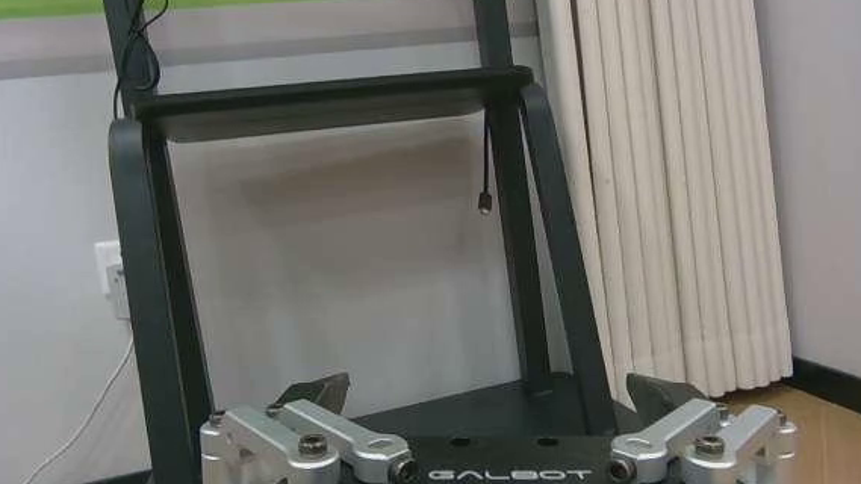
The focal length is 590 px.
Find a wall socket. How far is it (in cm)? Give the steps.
Location: (106, 251)
Edge pixels: (106, 241), (117, 317)
Apparent size = √((117 - 106)² + (317 - 241)²) = 77 px
Actual size ≈ 12.0 cm
Distance from the camera = focal length × actual size / apparent size = 590 × 12.0 / 77 = 91.9 cm
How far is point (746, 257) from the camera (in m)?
1.015
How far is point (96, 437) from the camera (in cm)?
92.2
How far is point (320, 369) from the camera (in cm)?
100.3
